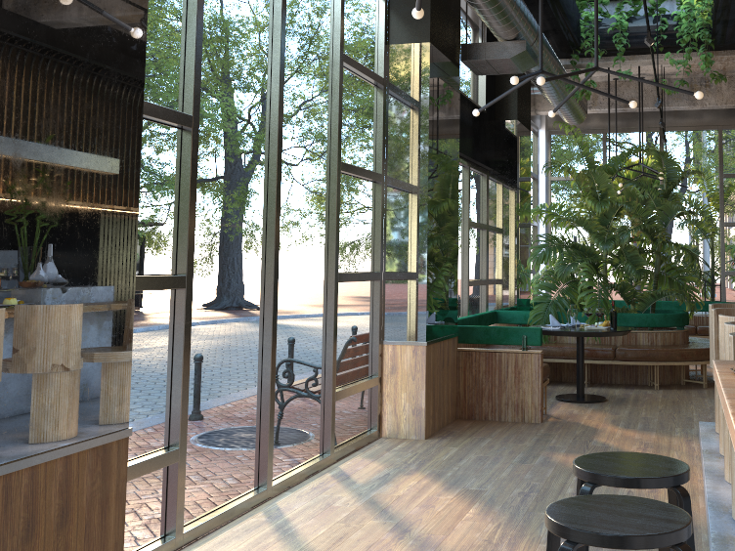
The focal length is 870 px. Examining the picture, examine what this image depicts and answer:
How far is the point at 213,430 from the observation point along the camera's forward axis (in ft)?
16.2

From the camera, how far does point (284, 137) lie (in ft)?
18.5

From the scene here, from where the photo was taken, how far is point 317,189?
613 cm

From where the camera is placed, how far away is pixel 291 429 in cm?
586

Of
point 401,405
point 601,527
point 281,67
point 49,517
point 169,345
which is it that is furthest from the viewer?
point 401,405

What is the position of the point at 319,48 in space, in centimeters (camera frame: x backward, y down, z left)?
(-609, -161, 35)

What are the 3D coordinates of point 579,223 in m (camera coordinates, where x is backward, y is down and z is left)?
(-10.96, -0.66, -2.72)

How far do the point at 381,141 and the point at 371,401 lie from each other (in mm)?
2137

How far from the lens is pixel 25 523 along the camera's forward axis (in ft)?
9.82

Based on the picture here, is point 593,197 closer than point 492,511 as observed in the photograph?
No

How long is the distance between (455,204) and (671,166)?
4.31 meters

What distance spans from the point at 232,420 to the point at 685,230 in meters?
11.0

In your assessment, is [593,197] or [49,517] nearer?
[49,517]

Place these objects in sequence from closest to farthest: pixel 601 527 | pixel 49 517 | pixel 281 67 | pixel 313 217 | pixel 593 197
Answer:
pixel 601 527 → pixel 49 517 → pixel 281 67 → pixel 313 217 → pixel 593 197

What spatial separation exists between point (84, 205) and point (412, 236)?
167 inches

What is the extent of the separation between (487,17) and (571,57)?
3.81 meters

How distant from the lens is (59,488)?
313cm

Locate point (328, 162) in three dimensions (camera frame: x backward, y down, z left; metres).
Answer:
(-6.31, -0.82, 0.28)

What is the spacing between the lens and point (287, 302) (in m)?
5.75

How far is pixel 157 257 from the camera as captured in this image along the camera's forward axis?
4375 mm

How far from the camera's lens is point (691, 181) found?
46.3 feet

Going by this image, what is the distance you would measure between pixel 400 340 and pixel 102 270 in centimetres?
418

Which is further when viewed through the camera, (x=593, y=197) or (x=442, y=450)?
(x=593, y=197)
